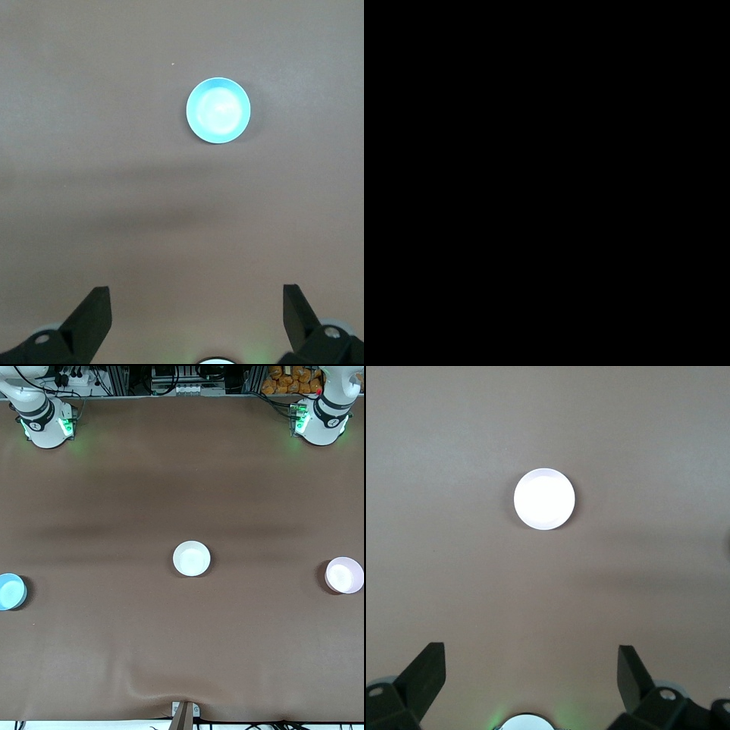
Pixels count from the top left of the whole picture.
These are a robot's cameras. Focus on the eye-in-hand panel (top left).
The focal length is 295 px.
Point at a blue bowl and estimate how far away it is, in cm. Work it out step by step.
Position in the image: (219, 111)
Edges: (218, 77), (218, 143)
Apparent span = 143 - 77 = 66 px
Actual span ~ 12.2 cm
Distance = focal length * actual span / apparent span = 295 * 12.2 / 66 = 54.5 cm
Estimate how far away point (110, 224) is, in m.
0.638
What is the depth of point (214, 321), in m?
0.675
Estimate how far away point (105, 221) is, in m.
0.637
